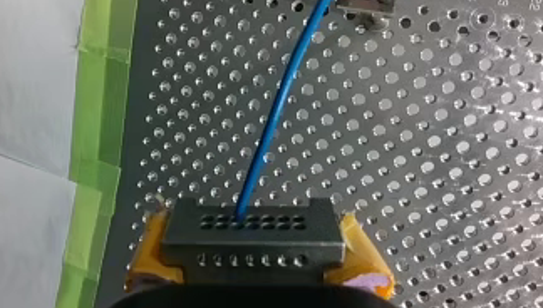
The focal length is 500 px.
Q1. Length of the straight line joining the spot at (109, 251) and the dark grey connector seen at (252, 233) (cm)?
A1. Approx. 38.3 cm.

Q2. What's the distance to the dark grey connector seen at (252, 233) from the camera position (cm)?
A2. Approx. 11.5 cm.

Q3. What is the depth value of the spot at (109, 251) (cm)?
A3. Approx. 46.2 cm.

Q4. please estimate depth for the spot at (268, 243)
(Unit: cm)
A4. Approx. 11.2 cm.

